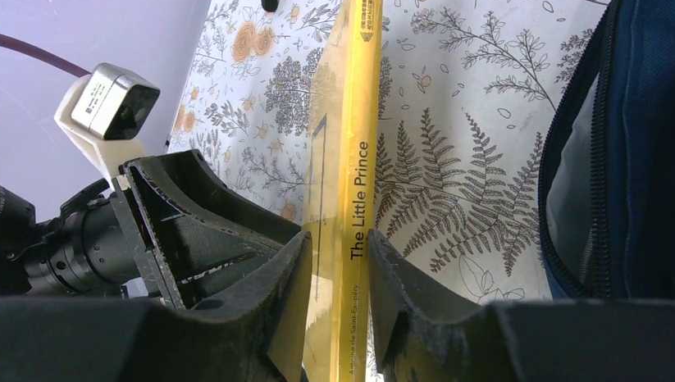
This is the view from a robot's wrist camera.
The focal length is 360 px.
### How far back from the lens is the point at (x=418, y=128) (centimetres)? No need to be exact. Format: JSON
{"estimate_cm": 24}

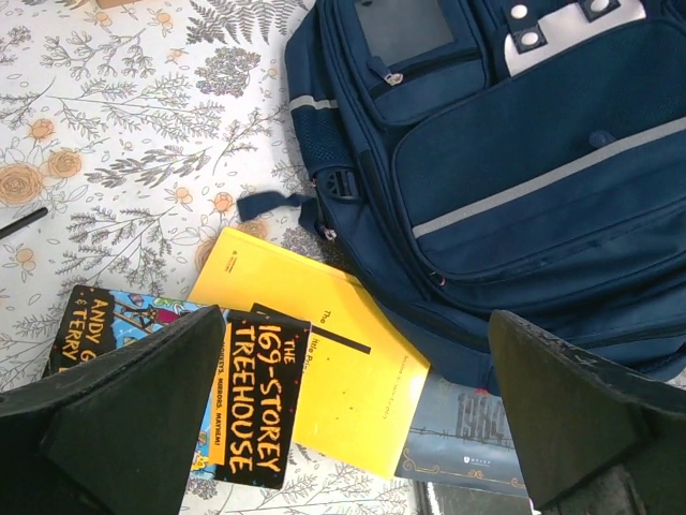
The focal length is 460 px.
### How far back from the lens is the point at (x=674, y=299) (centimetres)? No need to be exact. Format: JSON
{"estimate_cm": 30}

